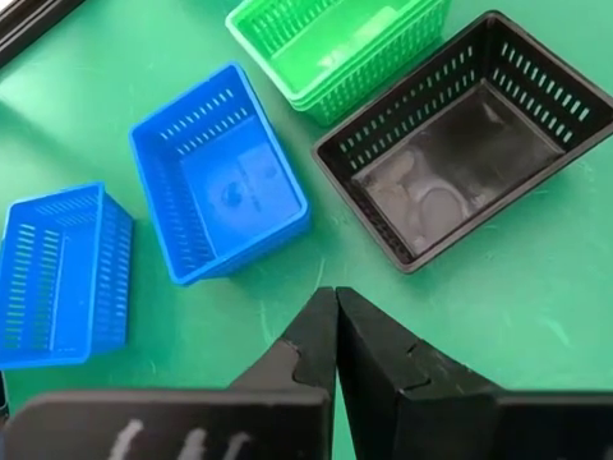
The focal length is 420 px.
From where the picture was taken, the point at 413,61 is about 34 cm away.
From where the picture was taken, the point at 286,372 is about 6 cm away.
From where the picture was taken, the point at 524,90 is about 29 cm away.
